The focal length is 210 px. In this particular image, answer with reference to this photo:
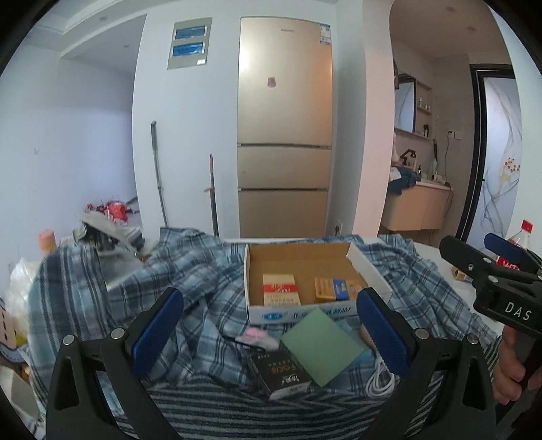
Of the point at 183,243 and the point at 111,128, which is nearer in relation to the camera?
the point at 183,243

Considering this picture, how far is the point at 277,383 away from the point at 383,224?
1.624m

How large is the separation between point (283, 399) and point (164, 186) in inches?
68.69

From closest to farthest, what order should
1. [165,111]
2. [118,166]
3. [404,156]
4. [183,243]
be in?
[183,243], [165,111], [404,156], [118,166]

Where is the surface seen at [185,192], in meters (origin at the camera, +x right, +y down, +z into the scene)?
(-0.704, -0.296, 1.600)

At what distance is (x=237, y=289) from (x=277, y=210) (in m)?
0.869

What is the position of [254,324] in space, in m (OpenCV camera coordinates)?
(-0.025, 0.146, 0.293)

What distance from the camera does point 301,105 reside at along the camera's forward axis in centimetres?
97.0

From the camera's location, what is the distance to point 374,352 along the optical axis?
222mm

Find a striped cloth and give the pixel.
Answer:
(237, 413)

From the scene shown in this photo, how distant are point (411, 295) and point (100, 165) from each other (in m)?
3.521

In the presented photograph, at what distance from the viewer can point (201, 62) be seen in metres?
1.172

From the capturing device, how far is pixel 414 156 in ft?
4.739

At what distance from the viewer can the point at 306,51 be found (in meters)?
0.830

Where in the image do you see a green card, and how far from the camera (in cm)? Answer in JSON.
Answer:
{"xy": [322, 345], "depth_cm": 22.9}

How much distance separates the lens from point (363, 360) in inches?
8.15

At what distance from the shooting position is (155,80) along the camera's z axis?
46.07 inches

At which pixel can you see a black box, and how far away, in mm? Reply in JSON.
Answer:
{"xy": [283, 371], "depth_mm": 190}

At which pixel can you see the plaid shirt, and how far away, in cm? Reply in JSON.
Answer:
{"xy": [190, 291], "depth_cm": 31.2}

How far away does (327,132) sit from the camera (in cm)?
104.5

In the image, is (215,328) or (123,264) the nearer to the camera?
(215,328)
